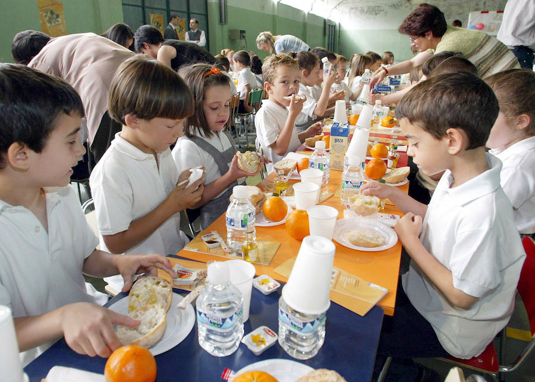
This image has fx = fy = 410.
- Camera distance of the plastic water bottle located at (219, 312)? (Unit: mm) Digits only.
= 654
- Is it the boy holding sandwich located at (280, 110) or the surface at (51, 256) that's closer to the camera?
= surface at (51, 256)
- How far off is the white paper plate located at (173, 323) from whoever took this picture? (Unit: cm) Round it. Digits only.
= 73
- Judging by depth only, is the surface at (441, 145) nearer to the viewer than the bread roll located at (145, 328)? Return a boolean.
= False
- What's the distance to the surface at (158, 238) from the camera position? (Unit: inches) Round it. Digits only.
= 49
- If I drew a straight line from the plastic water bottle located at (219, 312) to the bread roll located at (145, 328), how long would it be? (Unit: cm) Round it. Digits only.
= 15
